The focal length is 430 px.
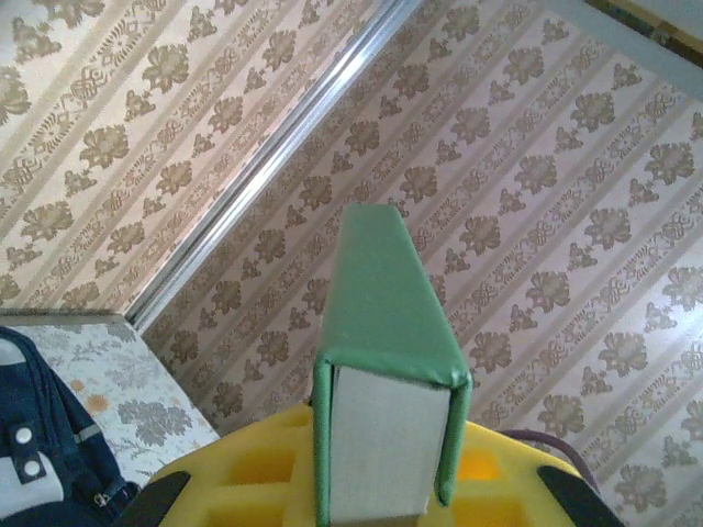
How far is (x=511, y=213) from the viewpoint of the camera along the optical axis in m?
0.716

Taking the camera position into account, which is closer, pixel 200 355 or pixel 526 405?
pixel 526 405

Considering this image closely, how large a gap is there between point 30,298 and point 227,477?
766mm

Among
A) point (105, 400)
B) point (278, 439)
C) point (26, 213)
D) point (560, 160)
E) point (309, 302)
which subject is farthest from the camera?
point (309, 302)

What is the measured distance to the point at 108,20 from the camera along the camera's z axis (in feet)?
1.545

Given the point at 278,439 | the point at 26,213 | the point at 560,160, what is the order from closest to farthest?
the point at 278,439 < the point at 26,213 < the point at 560,160

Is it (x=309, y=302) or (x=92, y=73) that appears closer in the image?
(x=92, y=73)

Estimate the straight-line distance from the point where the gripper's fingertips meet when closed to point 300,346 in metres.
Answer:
0.713

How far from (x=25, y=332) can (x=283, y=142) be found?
0.518m

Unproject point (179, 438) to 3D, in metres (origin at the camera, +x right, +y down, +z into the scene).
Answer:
(-0.277, 0.275, 0.670)

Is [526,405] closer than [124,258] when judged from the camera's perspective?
Yes

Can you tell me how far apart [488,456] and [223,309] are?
2.702 feet

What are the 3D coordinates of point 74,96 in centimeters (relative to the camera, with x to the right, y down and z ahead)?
(-33.3, -19.9, 50.1)

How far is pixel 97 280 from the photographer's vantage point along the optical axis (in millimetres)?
740

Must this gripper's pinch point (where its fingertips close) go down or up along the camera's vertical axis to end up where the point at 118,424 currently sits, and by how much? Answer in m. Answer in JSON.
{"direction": "down", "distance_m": 0.195}

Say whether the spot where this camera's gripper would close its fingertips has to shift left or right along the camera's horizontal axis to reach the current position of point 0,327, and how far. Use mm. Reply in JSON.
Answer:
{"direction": "left", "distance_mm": 384}

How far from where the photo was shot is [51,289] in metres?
0.676

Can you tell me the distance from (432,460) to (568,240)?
28.32 inches

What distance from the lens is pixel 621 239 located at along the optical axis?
66.8 cm

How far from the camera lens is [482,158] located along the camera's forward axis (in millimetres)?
739

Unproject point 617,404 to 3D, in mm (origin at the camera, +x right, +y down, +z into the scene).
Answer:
(400, 214, 645)

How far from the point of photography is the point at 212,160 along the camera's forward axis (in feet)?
2.457

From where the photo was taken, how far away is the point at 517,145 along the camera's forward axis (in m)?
0.725

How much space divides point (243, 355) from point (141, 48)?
53.3 cm

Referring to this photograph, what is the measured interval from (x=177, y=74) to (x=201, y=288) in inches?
16.64

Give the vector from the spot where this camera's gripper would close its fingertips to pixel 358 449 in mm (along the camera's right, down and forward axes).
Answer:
(-1, -10, -39)

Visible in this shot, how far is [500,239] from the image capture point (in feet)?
2.351
